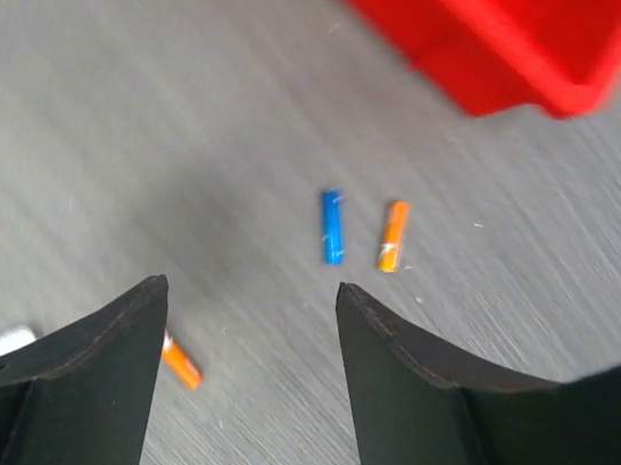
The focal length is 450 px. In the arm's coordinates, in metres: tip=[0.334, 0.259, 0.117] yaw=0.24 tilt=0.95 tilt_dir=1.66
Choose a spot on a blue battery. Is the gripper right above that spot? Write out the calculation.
Blue battery: at (331, 196)
Where the gripper would land: (214, 278)
Error right in the picture ≈ 0.065 m
Error up in the picture ≈ 0.048 m
Picture right, in the arm's axes = (cos(yaw), sin(yaw)) = (cos(0.24), sin(0.24)) = (0.971, 0.238)
Picture up, in the arm's axes = (-sin(yaw), cos(yaw)) = (-0.238, 0.971)
Move = error right × picture right + error up × picture up = 0.065 × (0.971, 0.238) + 0.048 × (-0.238, 0.971) = (0.052, 0.062) m
New position = tip + move = (0.334, 0.259) + (0.052, 0.062) = (0.386, 0.321) m
Length of the move = √(0.052² + 0.062²) = 0.081 m
Lined up (within 0.02 m)? 0.081 ≥ 0.02, so no
